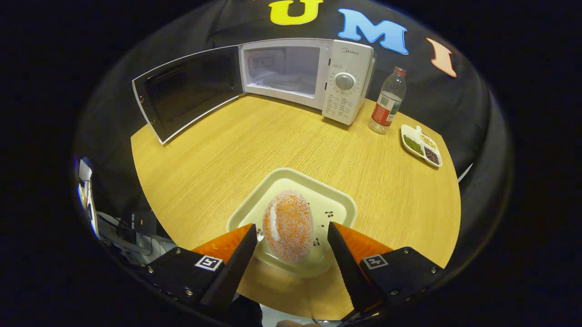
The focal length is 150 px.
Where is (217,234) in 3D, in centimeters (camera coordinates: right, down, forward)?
(-10.6, 11.0, 16.8)

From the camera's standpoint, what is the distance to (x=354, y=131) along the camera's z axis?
13.34 inches

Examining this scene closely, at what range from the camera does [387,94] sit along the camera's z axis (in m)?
0.249

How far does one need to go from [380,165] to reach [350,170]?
0.079 metres

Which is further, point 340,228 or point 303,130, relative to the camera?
point 303,130

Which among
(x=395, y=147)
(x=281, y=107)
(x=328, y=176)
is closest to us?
(x=328, y=176)

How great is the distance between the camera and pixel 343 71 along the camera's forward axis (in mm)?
224

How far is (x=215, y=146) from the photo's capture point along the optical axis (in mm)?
279

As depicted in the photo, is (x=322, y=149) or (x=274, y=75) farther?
(x=274, y=75)

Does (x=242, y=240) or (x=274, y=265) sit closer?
(x=242, y=240)

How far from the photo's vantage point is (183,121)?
0.291 meters

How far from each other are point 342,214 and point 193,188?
252 millimetres

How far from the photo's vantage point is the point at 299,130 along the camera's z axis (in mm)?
325

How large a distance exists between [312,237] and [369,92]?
74.1 centimetres

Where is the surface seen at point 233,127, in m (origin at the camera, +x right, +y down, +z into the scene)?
(-0.141, -0.109, 0.323)

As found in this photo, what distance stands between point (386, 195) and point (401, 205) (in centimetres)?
4.1

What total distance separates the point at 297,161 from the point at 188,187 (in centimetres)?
20.9

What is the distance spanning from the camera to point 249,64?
356 mm

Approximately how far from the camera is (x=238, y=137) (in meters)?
0.299

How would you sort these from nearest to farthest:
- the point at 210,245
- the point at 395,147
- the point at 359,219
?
the point at 210,245
the point at 359,219
the point at 395,147

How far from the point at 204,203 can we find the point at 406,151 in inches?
18.78

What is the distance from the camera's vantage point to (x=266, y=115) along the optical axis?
14.24 inches

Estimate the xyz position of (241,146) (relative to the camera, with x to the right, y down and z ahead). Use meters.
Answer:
(-0.103, -0.047, 0.282)
